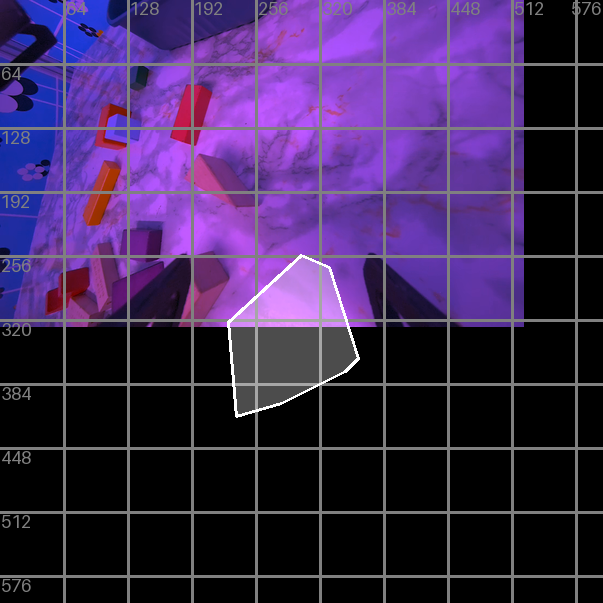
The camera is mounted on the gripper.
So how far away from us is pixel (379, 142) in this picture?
4.6 in.
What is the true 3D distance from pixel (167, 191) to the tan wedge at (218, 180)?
4.4 in.
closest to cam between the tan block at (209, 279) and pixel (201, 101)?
The tan block at (209, 279).
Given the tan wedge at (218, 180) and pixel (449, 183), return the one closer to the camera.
Pixel (449, 183).
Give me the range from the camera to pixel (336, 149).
5.0 in.
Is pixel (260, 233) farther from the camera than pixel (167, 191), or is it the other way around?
Pixel (167, 191).
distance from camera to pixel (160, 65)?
10.9 in.
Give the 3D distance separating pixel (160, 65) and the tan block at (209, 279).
11.3 in.
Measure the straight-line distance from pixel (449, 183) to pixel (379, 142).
1.5 in.
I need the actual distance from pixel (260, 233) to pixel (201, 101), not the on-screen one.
5.5 in.
